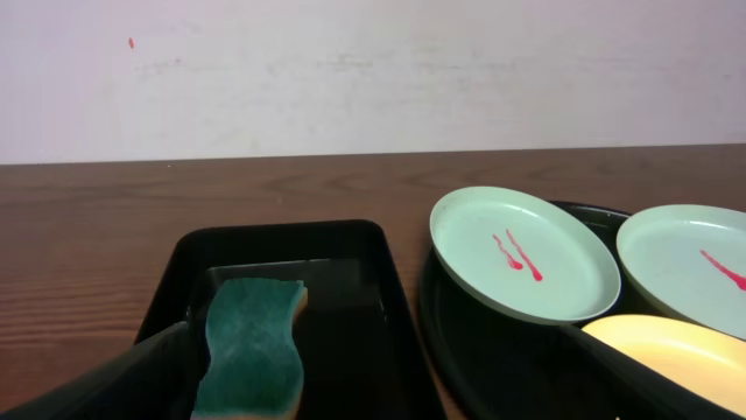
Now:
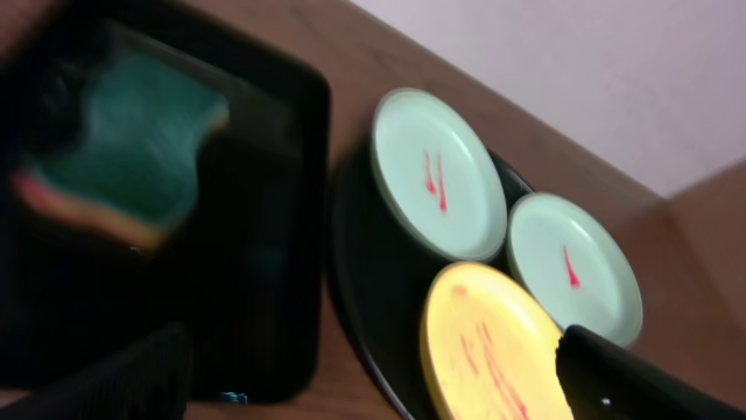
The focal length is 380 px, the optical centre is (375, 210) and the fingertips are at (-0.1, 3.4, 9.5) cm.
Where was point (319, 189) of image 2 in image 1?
[406, 316]
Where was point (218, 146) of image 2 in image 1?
[307, 321]
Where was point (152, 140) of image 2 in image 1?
[256, 341]
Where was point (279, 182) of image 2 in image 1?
[371, 328]
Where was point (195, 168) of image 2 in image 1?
[296, 350]
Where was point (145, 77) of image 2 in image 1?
[237, 295]
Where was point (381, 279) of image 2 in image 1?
[511, 378]
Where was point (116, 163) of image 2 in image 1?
[236, 373]
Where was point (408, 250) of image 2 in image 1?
[523, 334]
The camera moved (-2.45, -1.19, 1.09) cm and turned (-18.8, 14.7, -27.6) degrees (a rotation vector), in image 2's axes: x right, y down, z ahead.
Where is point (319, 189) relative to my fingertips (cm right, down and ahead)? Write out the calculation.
Same point in image 1: (406, 316)
Lens distortion: small
Without the rotation = (406, 316) rotated by (18.8, -14.7, 27.6) degrees = (288, 173)
Parallax in x = 288 - 319 = -31 px
Pixels from centre = 288 - 375 = -87 px
Depth = (focal length * move right - pixels from centre * move ahead) / parallax = (380 * (-2.45) - (-87) * 1.09) / (-31) = (-931 - (-94.83)) / (-31) = -836.17 / (-31) = 27.0 cm
Right of the camera = (x - centre x) * depth / focal length = (319 - 375) * 27.0 / 380 = -4.0 cm
Down from the camera = (y - centre y) * depth / focal length = (189 - 210) * 27.0 / 380 = -1.5 cm
From the fingertips = (right, down, depth) - fingertips = (-4.0, -1.5, 27.0) - (-0.1, 3.4, 9.5) = (-3.9, -4.9, 17.5) cm
Between the fingers? no
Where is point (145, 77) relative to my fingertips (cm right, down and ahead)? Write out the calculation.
Same point in image 1: (237, 295)
Lens distortion: small, but the shift is too small to rely on once the turn is undone
Depth: about 26.7 cm
Right of the camera: about -16.4 cm
Down from the camera: about -9.5 cm
From the fingertips = (right, down, depth) - fingertips = (-16.4, -9.5, 26.7) - (-0.1, 3.4, 9.5) = (-16.3, -12.9, 17.2) cm
Between the fingers? no
